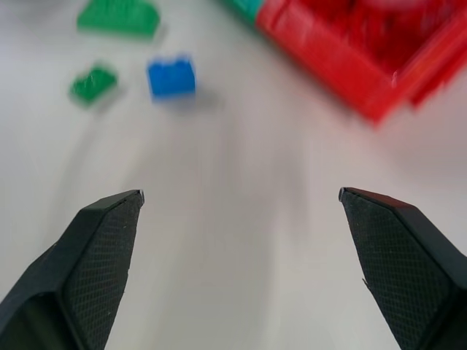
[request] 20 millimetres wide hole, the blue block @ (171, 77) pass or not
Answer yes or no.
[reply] no
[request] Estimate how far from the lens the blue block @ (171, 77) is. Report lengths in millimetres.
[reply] Its depth is about 202 millimetres.
